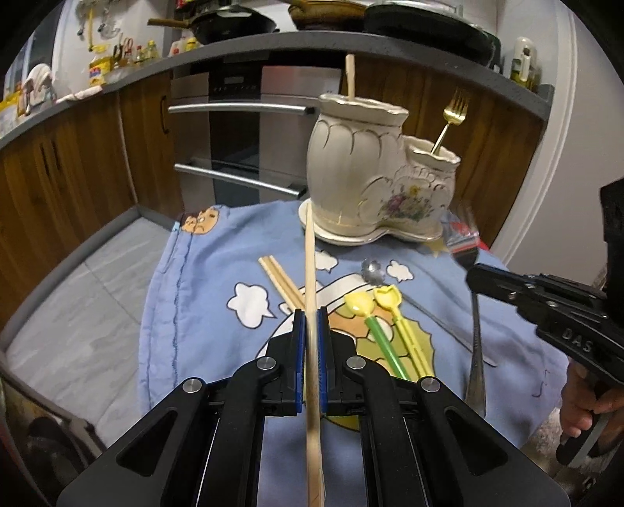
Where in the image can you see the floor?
(66, 308)

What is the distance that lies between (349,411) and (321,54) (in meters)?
0.603

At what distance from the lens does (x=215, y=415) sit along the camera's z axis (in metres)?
0.064

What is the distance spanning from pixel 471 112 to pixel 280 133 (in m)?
0.442

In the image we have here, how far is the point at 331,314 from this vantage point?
0.196 m

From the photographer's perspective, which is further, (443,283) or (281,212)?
(281,212)

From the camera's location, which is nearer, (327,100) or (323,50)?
(327,100)

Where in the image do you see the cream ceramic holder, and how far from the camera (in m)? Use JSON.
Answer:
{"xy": [374, 175], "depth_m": 0.193}

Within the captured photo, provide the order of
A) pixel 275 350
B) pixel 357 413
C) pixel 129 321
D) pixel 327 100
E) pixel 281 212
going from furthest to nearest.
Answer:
pixel 129 321 > pixel 281 212 > pixel 327 100 > pixel 275 350 > pixel 357 413

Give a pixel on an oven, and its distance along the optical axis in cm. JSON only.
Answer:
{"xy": [238, 128], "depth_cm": 56.8}

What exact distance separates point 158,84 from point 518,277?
3.350ft

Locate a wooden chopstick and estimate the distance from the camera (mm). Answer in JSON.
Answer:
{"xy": [310, 273], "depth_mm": 147}

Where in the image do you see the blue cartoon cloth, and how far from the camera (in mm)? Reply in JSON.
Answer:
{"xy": [202, 304], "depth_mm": 183}

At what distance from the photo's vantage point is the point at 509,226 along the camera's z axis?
1.245ft

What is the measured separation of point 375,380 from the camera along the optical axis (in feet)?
0.225

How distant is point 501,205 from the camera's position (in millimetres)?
400

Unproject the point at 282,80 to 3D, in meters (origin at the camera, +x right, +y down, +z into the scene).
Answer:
(-0.070, -0.411, 0.443)

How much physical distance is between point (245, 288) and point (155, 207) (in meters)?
1.089

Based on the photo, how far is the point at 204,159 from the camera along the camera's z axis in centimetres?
67.9

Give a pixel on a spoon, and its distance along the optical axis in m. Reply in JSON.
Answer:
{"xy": [372, 271], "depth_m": 0.230}

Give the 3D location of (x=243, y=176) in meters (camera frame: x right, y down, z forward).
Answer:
(-0.204, -0.241, 0.661)

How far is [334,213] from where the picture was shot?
231mm

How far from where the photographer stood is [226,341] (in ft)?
0.536
